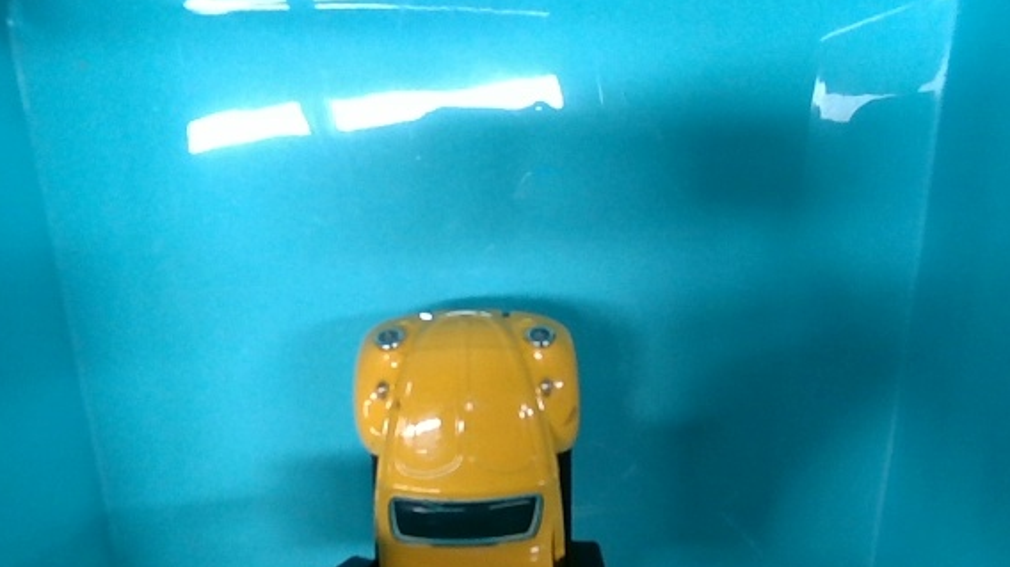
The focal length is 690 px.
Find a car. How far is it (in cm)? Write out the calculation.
Position in the image: (464, 391)
Opposite edges: (376, 534), (566, 534)
Span in the image = 566 - 376 = 190 px
Real span ≈ 3.8 cm
Depth = focal length · real span / span in the image = 690 · 3.8 / 190 = 13.8 cm
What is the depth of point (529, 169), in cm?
17.0
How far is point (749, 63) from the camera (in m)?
0.160
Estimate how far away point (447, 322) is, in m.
0.151
